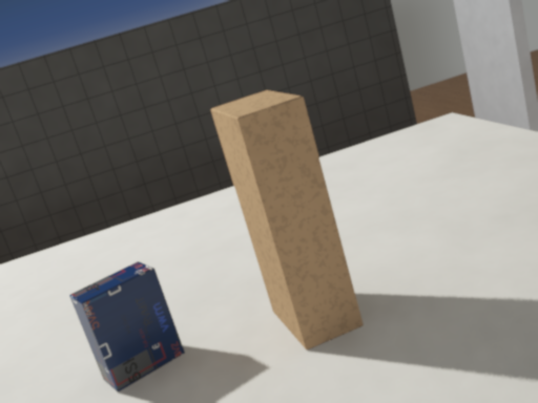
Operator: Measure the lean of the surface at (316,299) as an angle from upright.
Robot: Approximately 0 degrees
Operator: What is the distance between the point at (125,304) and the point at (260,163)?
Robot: Approximately 124 mm
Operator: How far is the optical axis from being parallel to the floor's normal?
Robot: Approximately 73 degrees
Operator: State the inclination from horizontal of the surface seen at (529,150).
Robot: Approximately 0 degrees
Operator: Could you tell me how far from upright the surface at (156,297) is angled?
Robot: Approximately 0 degrees
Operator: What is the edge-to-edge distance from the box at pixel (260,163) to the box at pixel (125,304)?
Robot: Approximately 63 mm
